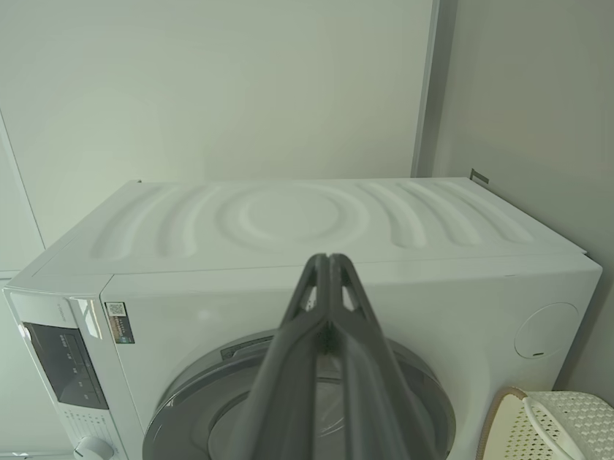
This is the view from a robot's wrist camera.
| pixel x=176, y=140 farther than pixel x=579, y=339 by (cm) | 52.8 |
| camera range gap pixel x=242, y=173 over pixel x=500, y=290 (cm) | 62.1 |
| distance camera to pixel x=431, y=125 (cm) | 105.6 |
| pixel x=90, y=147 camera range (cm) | 102.9 |
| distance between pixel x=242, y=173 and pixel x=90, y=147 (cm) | 42.3 |
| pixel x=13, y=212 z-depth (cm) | 106.1 |
